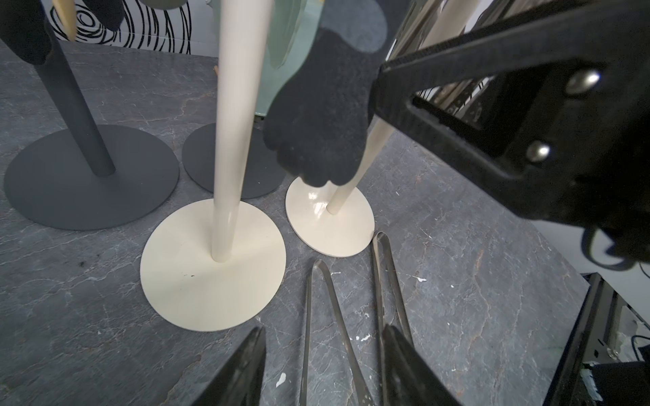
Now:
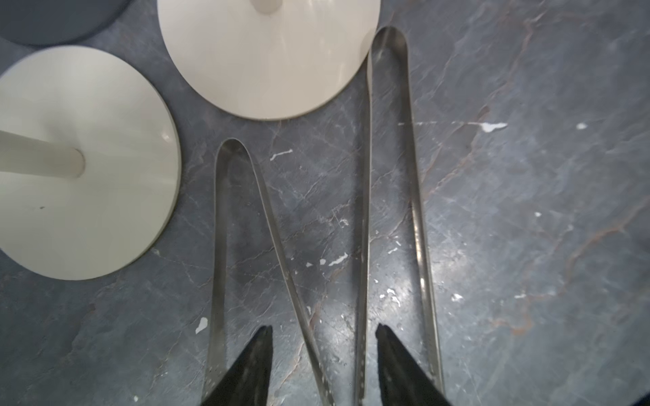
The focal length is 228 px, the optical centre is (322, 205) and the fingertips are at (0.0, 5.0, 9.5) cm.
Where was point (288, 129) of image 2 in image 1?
[338, 262]
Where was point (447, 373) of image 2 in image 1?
out of view
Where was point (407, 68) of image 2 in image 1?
[390, 247]
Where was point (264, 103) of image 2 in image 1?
[329, 247]
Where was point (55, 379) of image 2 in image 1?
out of view
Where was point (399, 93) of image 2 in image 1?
[384, 257]
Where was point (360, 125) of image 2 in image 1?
[370, 267]
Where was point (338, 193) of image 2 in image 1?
[362, 298]
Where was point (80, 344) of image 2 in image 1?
[176, 393]
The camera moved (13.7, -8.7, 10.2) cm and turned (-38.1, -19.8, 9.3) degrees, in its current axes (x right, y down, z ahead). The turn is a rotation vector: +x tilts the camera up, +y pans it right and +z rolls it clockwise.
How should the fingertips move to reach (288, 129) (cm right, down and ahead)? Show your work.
Same point in image 1: (338, 262)
Lens distortion: small
Corrected for the turn = (338, 262) rotated by (38.1, 19.8, -9.3) degrees = (427, 88)
Shift in x = 427 − 288 = 139 px
Pixels from centre = 427 − 322 = 105 px
Depth = (focal length × move right − pixels from centre × move ahead) / shift = (228 × 13.7 − 105 × 10.2) / 139 = (3123.6 − 1071) / 139 = 2052.6 / 139 = 14.8 cm
Right of the camera ≈ -2.2 cm
Down from the camera ≈ -4.6 cm
Offset = (right, down, depth) − fingertips = (-2.2, -4.6, 14.8) − (0.0, 5.0, 9.5) = (-2.2, -9.6, 5.3) cm
Between the fingers? no
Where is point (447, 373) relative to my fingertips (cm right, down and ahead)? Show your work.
Same point in image 1: out of view, so can't triangulate
Depth by eye ≈ 14.6 cm
Right of the camera ≈ 8.0 cm
Down from the camera ≈ 10.1 cm
Offset = (right, down, depth) − fingertips = (8.0, 10.1, 14.6) − (0.0, 5.0, 9.5) = (8.0, 5.1, 5.1) cm
Between the fingers? no
